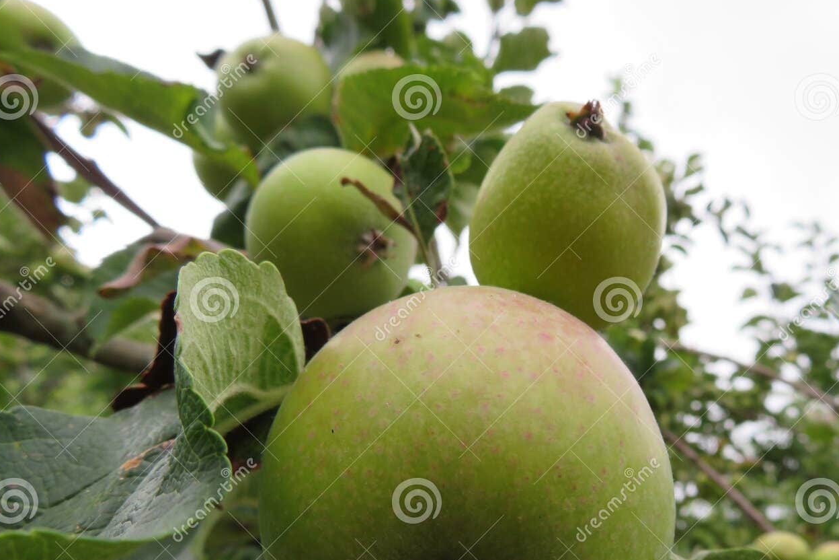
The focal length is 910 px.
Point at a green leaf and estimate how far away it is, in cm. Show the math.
Pixel: (138, 98)
Opposite edges: (1, 52), (254, 165)
Span in the image = √((254 - 1)² + (165 - 52)²) = 277 px
Physical span ≈ 6.2 cm
Distance from the camera = focal length × physical span / span in the image = 910 × 6.2 / 277 = 20.4 cm
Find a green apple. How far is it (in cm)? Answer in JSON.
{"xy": [466, 506], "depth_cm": 12.2}
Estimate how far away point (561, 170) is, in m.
0.153
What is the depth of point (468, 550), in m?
0.126
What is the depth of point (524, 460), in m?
0.122
